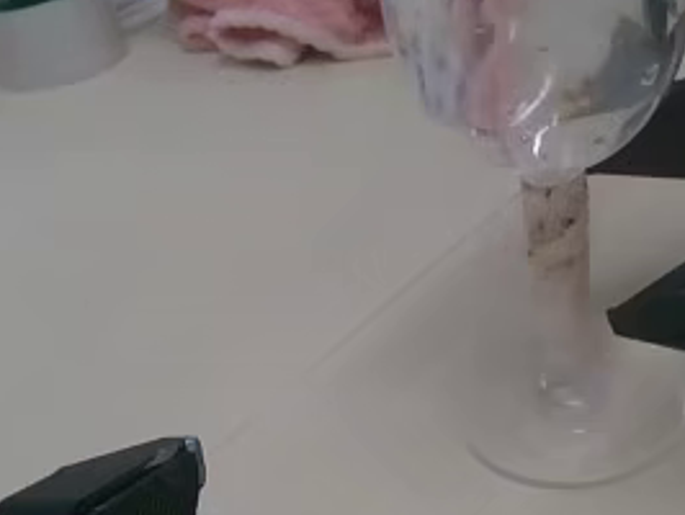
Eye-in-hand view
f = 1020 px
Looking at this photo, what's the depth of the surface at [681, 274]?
21.4 cm
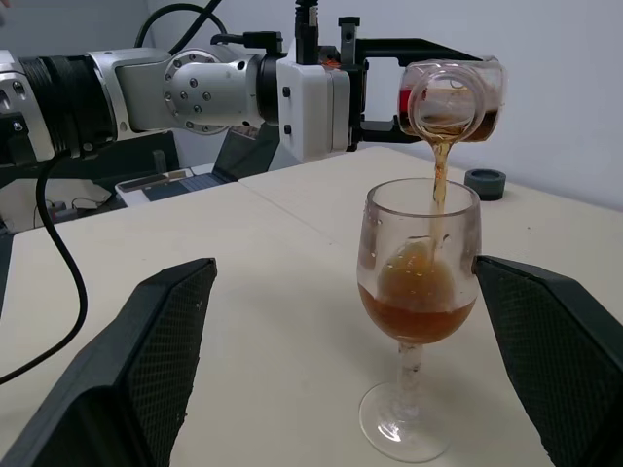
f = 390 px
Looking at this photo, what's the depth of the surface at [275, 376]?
31.4 cm
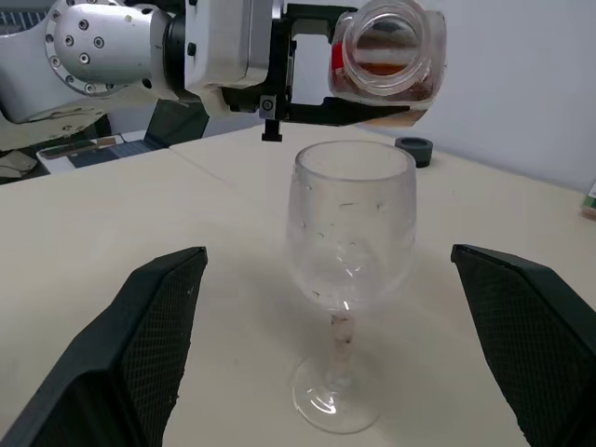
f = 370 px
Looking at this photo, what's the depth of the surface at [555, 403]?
6.4 cm
